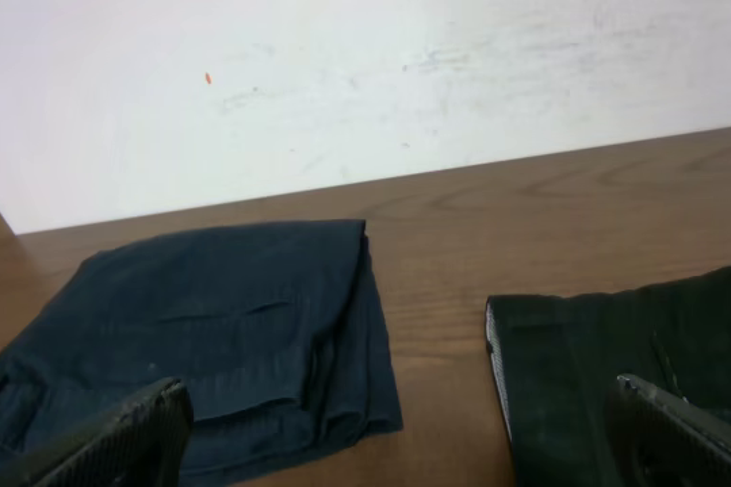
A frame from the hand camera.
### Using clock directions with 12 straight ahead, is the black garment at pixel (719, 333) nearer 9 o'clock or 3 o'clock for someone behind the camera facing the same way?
3 o'clock

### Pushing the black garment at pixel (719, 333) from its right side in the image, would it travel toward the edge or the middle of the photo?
the middle

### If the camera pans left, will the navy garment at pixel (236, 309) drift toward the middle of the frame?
yes

